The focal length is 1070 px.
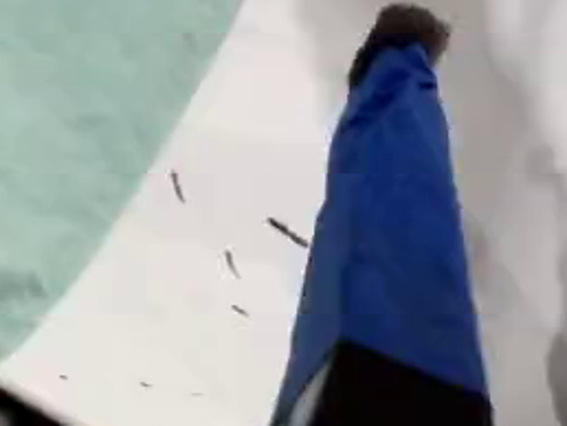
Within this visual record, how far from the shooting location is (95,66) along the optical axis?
1.139 ft

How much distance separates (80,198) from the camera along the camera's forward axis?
37.2 cm

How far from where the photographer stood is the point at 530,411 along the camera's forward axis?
0.347 meters

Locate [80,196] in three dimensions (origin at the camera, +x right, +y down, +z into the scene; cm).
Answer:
(-6.9, -0.6, 37.2)

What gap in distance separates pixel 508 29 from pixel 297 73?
0.067 m

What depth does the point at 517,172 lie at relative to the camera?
31.4cm

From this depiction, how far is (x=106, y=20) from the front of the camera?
1.107ft

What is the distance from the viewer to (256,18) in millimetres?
324

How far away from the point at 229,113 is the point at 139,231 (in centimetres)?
5.8

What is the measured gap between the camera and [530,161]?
0.311 m

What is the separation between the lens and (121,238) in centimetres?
37.4

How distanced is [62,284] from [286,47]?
0.127 meters

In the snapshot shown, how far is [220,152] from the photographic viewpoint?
34.7cm

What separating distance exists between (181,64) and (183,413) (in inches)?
5.17

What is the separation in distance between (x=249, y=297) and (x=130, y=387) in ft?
0.210

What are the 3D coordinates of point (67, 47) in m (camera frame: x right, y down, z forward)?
(-0.069, -0.053, 0.347)

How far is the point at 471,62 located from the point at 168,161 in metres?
0.108

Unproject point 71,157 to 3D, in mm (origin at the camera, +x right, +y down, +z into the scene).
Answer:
(-71, -19, 366)
